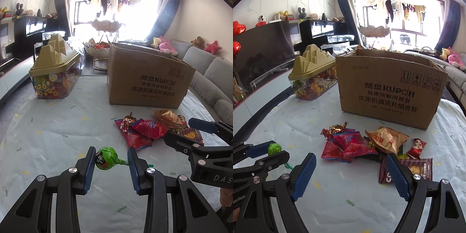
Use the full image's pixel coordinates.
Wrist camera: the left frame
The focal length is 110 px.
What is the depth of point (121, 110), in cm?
28.4
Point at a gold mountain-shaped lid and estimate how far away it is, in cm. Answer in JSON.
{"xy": [49, 60], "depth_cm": 22.5}
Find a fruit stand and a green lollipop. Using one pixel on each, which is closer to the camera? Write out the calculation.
Fruit stand: at (104, 27), depth ≈ 43.8 cm
Green lollipop: at (106, 158), depth ≈ 10.1 cm
Depths: 10.1 < 43.8
Answer: green lollipop
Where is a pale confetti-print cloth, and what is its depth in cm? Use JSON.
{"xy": [50, 128], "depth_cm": 21.8}
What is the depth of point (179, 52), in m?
1.658
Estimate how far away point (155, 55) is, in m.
0.198
